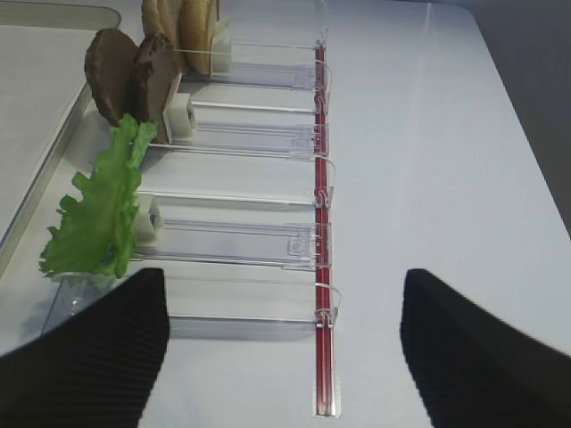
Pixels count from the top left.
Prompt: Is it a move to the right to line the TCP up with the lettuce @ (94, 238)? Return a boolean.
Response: False

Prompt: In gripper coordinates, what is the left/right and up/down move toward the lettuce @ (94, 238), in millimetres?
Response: 107 millimetres left; 42 millimetres down.

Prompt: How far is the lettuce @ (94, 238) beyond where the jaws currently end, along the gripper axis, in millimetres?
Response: 116 millimetres.

